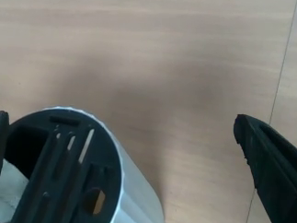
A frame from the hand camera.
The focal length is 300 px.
The segment joining the holder near 121,213 and point 259,23 has a length of seventeen inches.
From where the picture was taken, the holder near 121,213 is about nine inches away.
Point 38,180 appears at a camera distance of nine inches.
From where the picture was taken, point 29,128 is about ten inches away.
Relative to the camera, point 175,141 sits at a depth of eighteen inches.
The camera is separated from point 81,78 by twenty-two inches.
